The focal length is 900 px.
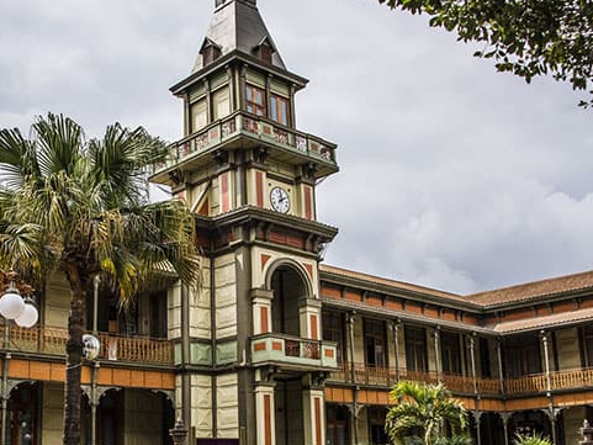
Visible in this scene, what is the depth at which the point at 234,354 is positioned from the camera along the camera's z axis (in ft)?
94.9

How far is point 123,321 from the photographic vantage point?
1180 inches

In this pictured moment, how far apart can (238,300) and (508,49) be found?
18.0 m

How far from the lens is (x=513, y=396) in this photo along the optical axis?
42.0m

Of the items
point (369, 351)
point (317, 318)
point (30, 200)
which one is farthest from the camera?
point (369, 351)

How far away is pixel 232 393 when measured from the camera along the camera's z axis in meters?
28.9

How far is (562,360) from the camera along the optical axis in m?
42.6

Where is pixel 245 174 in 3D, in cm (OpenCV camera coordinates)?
(-170, -162, 3040)

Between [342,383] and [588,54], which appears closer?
[588,54]

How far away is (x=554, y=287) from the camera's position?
147 ft

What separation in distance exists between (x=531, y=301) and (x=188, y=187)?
1906 cm

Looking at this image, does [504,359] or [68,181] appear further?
[504,359]

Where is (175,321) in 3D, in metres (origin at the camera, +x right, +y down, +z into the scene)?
(-3.98, 3.25, 29.55)

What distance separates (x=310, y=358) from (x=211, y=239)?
515cm

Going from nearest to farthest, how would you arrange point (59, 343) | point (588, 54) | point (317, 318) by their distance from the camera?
1. point (588, 54)
2. point (59, 343)
3. point (317, 318)

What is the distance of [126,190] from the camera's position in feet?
54.2

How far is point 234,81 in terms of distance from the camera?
31452 millimetres

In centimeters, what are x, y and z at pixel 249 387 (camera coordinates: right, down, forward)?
(-149, 523, 2857)

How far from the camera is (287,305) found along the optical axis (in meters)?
32.4

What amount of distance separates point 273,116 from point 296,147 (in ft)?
4.68

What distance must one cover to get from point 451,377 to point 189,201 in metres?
15.0

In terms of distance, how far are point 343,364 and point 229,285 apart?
323 inches

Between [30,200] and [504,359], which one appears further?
[504,359]
